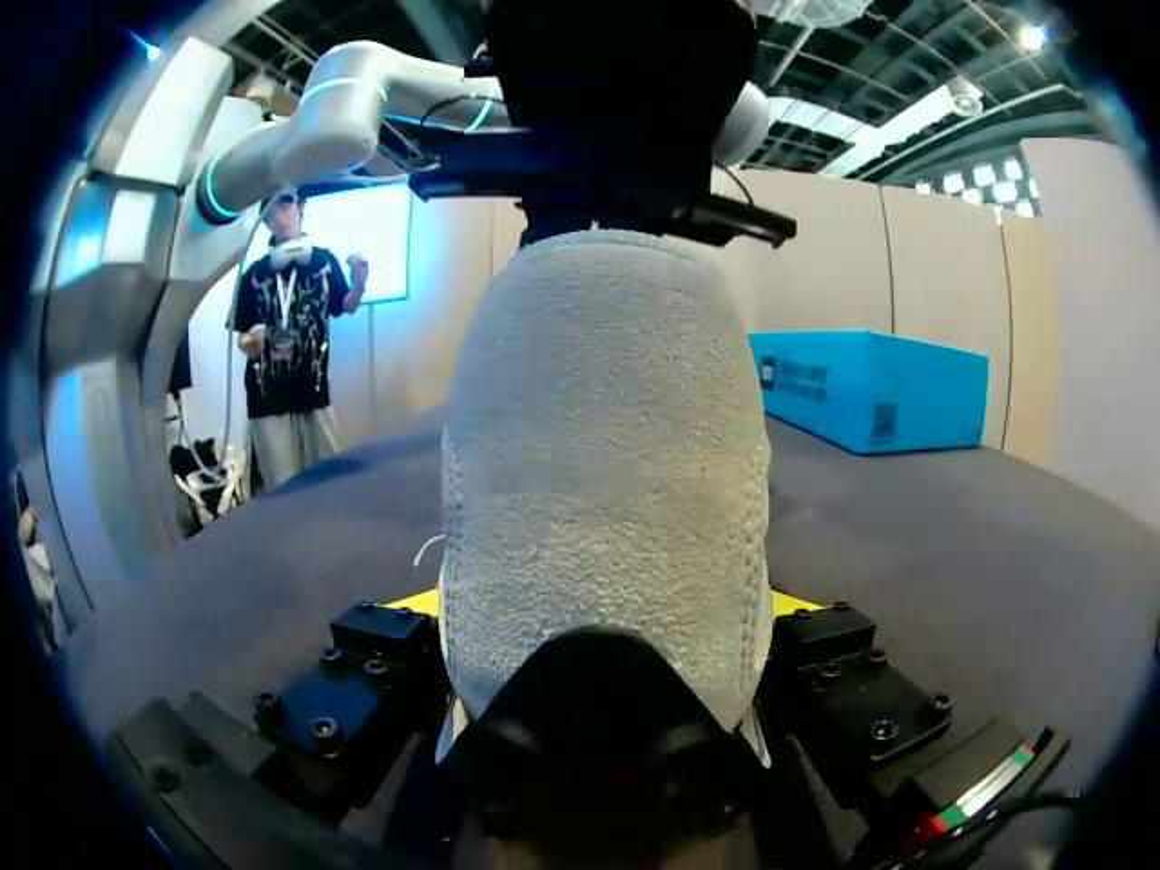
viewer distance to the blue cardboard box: 0.36 meters
